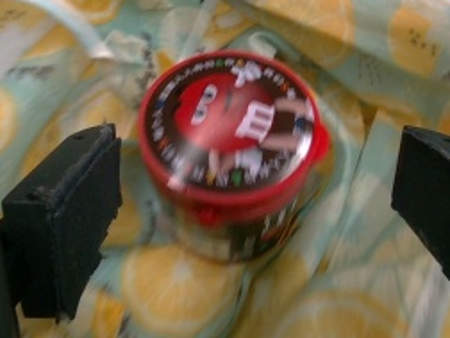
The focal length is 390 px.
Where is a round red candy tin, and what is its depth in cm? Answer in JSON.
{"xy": [234, 136], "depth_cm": 13.0}
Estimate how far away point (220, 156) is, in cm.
12.6
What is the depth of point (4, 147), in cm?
14.1
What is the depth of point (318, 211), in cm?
15.7
